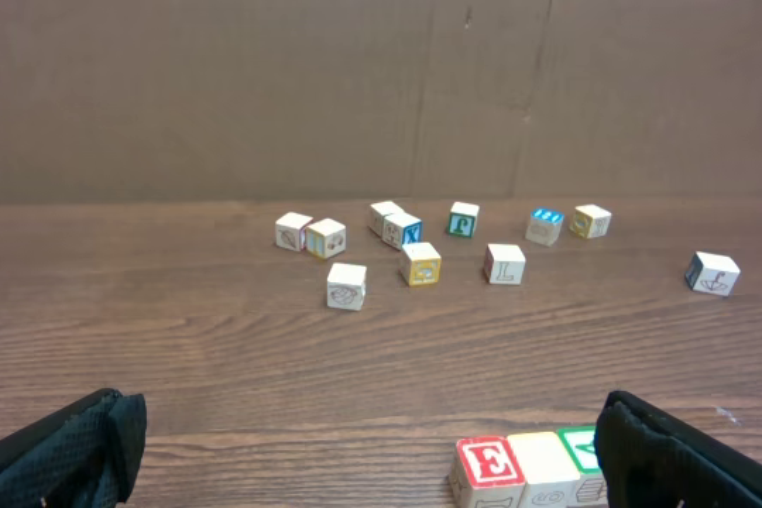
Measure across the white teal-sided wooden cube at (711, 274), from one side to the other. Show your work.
Physical size ≈ 3.9 cm
Edges: (708, 293), (716, 254)
Size in the image = √((716 − 708)² + (293 − 254)²) = 40 px
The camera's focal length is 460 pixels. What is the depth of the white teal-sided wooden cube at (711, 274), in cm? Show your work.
Distance from the camera = focal length × physical size / size in the image = 460 × 3.9 / 40 = 44.9 cm
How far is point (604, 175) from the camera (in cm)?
64.8
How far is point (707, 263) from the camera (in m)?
0.44
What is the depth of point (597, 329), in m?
0.39
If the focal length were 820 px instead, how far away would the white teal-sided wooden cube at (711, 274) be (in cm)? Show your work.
Distance from the camera = focal length × physical size / size in the image = 820 × 3.9 / 40 = 80.0 cm
